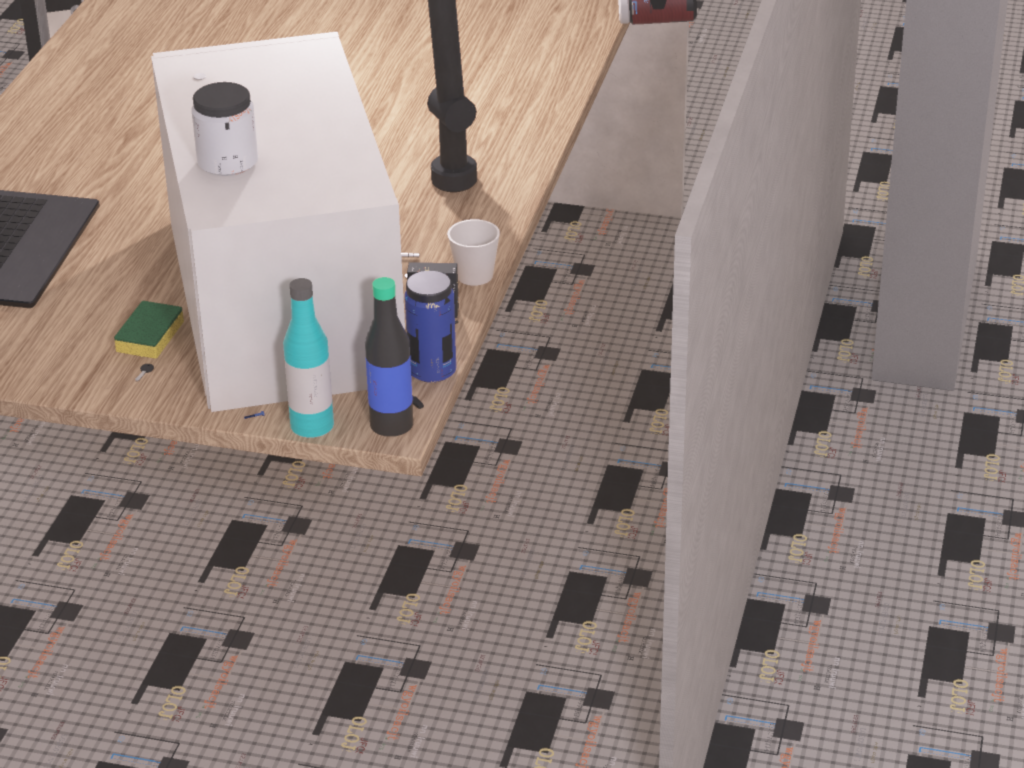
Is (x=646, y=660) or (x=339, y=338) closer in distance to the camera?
(x=339, y=338)

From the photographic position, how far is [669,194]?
5070mm

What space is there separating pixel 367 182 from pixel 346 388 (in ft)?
0.988

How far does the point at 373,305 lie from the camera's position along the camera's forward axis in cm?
320.5

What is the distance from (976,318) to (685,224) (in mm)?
2048

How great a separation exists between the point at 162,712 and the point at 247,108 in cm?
117.8

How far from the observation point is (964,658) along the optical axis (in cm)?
394.1

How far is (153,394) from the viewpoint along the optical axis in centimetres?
328.3

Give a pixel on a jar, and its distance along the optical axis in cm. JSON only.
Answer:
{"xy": [224, 128], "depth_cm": 313.9}

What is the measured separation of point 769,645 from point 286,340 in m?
1.233

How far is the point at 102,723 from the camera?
3.845 m

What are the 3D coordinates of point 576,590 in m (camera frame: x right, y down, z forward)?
(0.113, 0.362, 4.097)

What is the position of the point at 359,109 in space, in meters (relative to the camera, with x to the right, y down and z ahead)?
(-0.217, -0.391, 3.334)

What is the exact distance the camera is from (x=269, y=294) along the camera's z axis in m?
3.158

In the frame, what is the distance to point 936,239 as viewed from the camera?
4370 mm

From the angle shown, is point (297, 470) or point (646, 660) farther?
point (297, 470)

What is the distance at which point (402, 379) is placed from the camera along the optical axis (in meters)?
3.147

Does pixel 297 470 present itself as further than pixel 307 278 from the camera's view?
Yes
